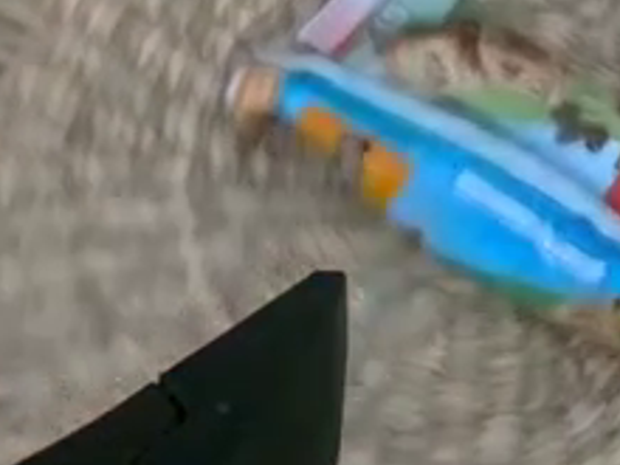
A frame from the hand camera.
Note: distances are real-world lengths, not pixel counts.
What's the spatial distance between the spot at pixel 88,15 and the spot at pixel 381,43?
3.2 in
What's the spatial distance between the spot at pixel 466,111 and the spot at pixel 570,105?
1.2 in
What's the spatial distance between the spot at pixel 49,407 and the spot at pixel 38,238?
1.6 in
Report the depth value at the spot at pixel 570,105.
9.5 in
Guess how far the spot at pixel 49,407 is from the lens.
8.7 in
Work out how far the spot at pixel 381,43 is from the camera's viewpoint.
9.6 in
